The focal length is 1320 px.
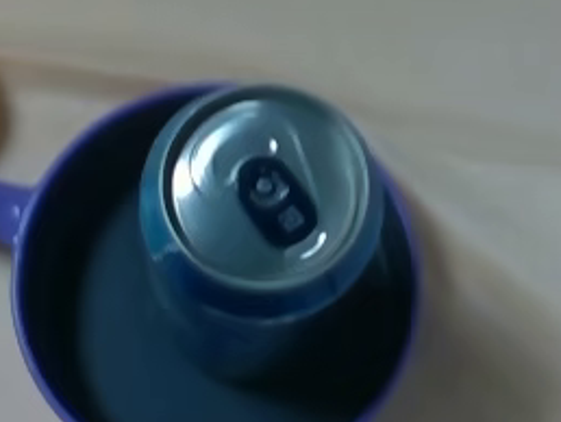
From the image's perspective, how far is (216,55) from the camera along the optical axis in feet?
1.742

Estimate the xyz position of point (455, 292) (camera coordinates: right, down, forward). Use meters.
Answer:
(0.068, 0.032, 0.514)

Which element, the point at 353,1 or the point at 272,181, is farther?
the point at 353,1

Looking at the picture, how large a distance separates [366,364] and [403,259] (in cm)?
4.3

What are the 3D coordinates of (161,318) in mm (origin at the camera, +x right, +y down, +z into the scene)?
(-45, 41, 501)

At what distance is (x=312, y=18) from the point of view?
53.8cm

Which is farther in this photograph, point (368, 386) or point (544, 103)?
point (544, 103)

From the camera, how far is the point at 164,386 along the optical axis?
49.5 centimetres

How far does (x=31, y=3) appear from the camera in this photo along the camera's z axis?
0.531 m

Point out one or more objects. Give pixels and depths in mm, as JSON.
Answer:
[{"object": "pan", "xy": [68, 399], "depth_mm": 477}]

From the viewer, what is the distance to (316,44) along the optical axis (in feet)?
1.756

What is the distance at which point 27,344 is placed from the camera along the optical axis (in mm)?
463

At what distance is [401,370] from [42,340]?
0.129 meters

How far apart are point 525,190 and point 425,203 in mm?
41

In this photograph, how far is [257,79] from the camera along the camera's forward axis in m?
0.530

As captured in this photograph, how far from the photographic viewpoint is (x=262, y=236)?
0.338 meters

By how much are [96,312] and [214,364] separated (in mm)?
59
